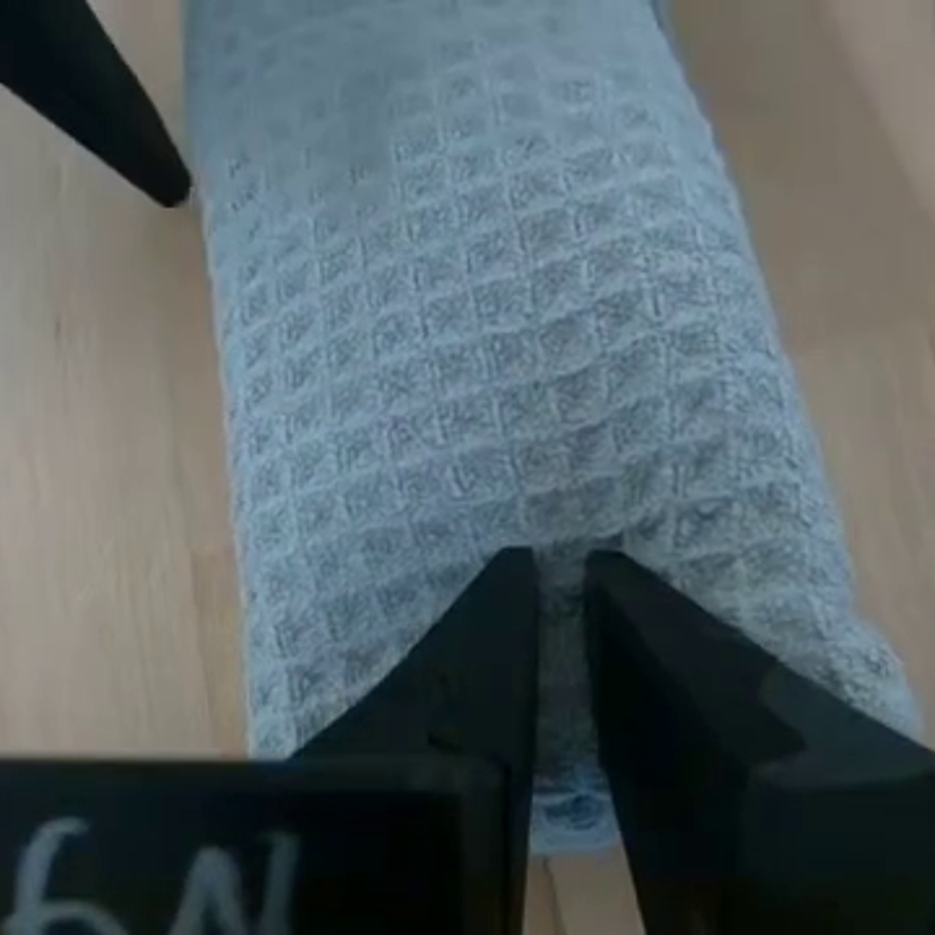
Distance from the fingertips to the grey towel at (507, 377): 1.4 in.
